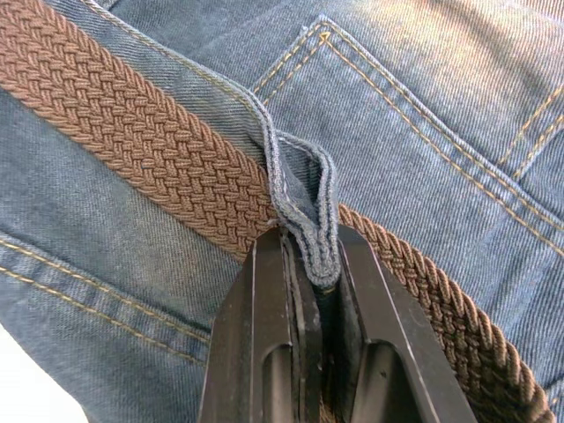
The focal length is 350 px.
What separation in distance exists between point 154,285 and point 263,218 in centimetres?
4.0

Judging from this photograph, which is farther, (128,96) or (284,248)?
(128,96)

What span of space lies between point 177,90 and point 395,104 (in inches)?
2.95

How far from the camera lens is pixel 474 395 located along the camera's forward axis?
0.082m

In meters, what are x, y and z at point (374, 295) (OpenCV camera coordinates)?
(0.017, 0.016, 0.063)

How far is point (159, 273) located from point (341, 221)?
2.25 inches

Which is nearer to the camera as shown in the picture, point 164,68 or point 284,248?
point 284,248

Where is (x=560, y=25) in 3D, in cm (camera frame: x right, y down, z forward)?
(10.0, -6.5, 12.1)

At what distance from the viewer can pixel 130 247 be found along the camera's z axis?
10.8 centimetres

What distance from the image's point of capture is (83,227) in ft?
0.361

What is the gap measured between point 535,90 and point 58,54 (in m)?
0.163

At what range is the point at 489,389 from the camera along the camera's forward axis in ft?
0.263

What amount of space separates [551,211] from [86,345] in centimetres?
14.7

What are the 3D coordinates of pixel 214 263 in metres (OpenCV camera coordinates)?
(-0.020, 0.017, 0.106)

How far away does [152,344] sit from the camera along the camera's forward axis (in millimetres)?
100

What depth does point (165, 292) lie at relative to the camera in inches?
4.11

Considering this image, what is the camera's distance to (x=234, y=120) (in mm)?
113

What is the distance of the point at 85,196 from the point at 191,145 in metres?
0.039

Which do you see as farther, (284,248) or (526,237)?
(526,237)

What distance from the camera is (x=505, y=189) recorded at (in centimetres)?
10.9

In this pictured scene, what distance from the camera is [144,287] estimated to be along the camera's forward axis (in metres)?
0.105
